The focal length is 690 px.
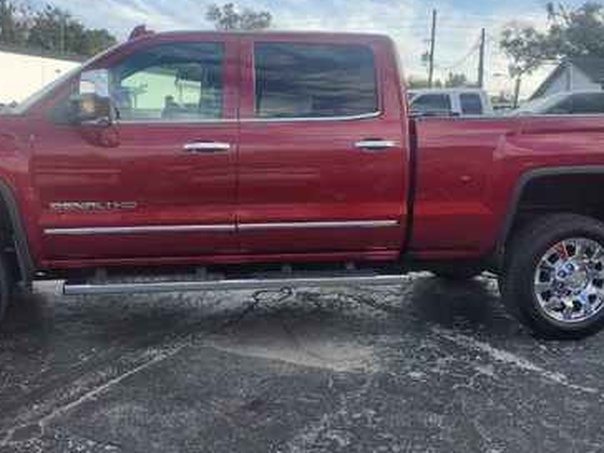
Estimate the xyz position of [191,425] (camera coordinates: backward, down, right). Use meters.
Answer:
(-3.43, 1.00, -0.56)

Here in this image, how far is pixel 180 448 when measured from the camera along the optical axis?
3.20 meters

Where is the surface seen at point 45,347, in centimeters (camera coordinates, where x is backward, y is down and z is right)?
(-453, 81, -172)

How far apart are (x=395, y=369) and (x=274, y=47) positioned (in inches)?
89.0

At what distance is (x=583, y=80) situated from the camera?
142 ft

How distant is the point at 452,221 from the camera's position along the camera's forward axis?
4.71 metres

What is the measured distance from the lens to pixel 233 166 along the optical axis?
14.3 ft

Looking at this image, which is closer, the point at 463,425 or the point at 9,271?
the point at 463,425

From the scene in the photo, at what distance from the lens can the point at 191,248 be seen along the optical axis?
176 inches

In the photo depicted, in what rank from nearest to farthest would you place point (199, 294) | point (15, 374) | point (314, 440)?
point (314, 440), point (15, 374), point (199, 294)

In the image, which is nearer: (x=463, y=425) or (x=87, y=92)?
(x=463, y=425)

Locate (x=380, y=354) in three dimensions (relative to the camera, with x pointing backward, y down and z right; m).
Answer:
(-4.52, 0.83, 0.51)

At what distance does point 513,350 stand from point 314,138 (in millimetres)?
1935

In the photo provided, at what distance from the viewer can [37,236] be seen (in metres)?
4.22

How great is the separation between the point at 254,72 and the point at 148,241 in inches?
52.0

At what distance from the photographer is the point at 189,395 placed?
379 cm

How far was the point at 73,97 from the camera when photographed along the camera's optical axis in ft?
13.3

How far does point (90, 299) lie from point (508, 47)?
59.3m

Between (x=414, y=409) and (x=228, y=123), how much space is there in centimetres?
208

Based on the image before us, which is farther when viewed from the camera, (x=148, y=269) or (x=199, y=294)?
(x=199, y=294)

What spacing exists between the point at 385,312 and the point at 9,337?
2.83m

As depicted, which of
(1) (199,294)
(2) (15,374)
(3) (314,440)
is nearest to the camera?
(3) (314,440)

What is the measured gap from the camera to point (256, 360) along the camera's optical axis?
171 inches
